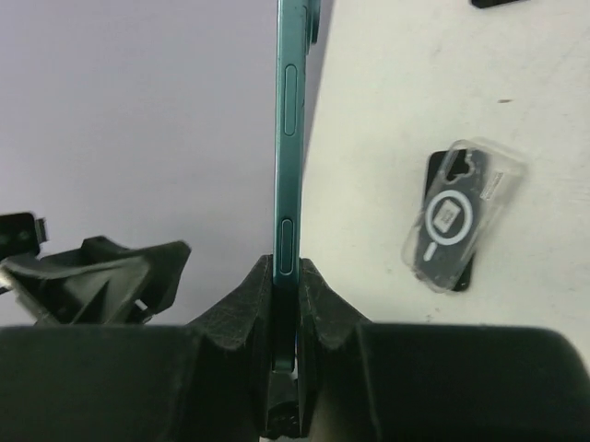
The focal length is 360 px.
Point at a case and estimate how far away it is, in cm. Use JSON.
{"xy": [466, 202], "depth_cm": 35.8}
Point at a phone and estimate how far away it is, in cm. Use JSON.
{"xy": [289, 69], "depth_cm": 9.6}
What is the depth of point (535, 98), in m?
0.32
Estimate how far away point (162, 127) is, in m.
0.63
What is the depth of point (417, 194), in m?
0.43
